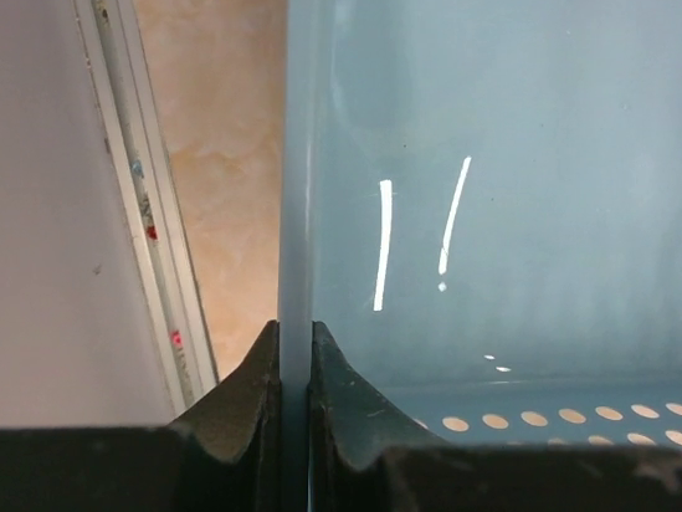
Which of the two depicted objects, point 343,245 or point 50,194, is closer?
point 343,245

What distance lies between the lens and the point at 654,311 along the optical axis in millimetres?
222

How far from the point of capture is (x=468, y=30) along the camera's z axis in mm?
182

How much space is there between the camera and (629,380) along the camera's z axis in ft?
0.753

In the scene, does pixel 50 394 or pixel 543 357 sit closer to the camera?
pixel 543 357

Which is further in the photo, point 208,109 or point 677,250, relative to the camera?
point 208,109

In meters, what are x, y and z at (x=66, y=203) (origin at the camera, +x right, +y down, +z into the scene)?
(-0.147, -0.028, 0.275)

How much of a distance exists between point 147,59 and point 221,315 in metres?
0.142

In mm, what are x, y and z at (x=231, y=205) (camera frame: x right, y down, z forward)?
(-59, -27, 283)

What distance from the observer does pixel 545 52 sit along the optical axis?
18.9 cm

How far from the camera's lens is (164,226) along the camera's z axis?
1.017 feet

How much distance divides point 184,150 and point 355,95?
12.8 cm

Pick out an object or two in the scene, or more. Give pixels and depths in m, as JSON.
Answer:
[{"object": "blue basket", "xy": [531, 155], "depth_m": 0.198}, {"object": "metal floor rail", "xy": [152, 255], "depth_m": 0.321}]

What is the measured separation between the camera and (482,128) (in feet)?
0.630

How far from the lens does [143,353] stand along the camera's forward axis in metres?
0.337

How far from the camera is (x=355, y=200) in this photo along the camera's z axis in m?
0.189

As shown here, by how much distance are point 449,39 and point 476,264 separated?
0.260 feet

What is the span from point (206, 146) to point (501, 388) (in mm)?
181
